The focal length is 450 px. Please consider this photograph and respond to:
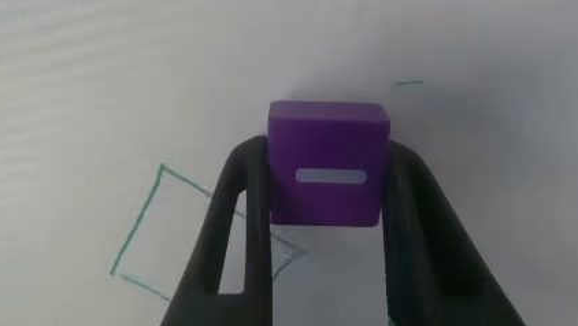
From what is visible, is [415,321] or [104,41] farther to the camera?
[104,41]

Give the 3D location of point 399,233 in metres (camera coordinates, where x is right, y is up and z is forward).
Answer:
(0.024, -0.015, 0.095)

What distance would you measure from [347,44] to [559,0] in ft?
0.18

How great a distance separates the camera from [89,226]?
0.14 m

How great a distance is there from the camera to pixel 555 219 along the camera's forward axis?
140 millimetres

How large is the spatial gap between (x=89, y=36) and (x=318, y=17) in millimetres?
61

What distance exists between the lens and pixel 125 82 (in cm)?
12.4

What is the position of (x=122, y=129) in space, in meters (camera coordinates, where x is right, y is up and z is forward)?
(-0.048, 0.010, 0.129)

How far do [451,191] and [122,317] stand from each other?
0.393ft

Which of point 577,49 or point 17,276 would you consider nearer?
point 577,49

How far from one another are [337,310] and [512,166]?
2.93 inches

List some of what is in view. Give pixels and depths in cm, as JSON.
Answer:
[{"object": "empty green-outlined square", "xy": [182, 232], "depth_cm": 14.2}]

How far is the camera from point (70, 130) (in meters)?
0.13

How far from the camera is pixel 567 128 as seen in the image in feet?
0.42

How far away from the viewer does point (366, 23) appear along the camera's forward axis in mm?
117

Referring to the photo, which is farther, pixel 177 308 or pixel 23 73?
pixel 23 73

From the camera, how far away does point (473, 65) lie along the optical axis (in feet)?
0.40

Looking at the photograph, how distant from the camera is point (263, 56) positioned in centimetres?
12.1
